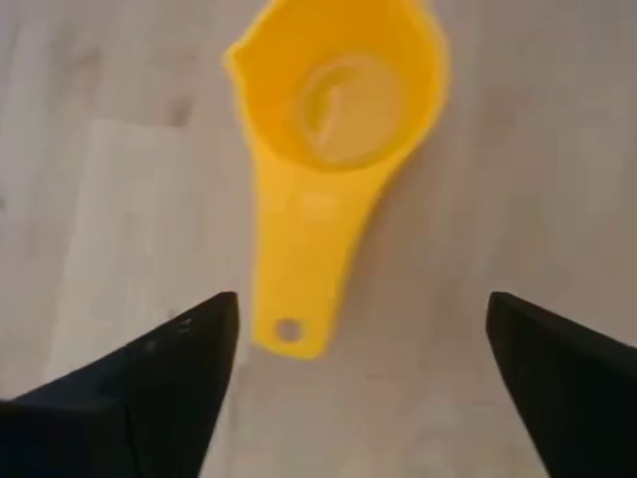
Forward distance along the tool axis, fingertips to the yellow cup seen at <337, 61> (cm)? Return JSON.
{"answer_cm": 9.4}
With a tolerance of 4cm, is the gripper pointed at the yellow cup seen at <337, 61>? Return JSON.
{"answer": false}
